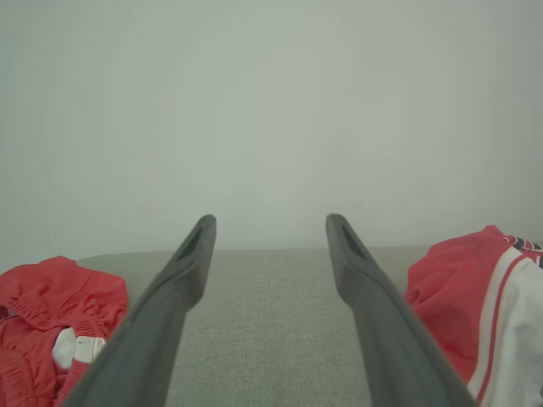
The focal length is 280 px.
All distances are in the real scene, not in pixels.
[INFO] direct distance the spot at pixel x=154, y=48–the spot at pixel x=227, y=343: 513 millimetres
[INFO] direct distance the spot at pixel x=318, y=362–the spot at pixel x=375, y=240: 441 millimetres
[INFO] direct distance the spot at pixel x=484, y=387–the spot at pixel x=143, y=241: 616 millimetres
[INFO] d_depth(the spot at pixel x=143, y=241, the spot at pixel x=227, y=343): 343 millimetres
